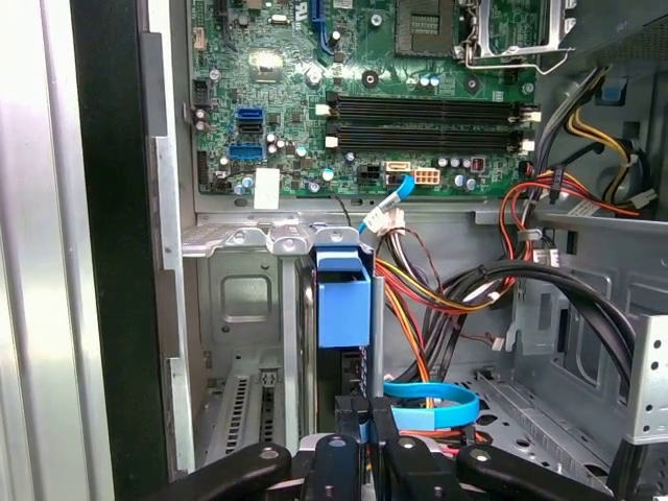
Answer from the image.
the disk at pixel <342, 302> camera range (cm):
16.2
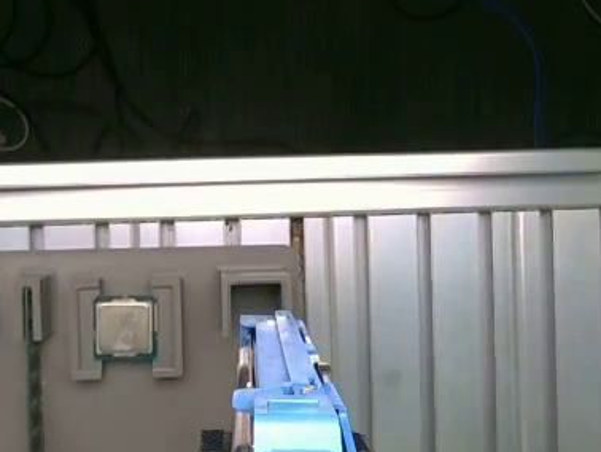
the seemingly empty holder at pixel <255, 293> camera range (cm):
37.6
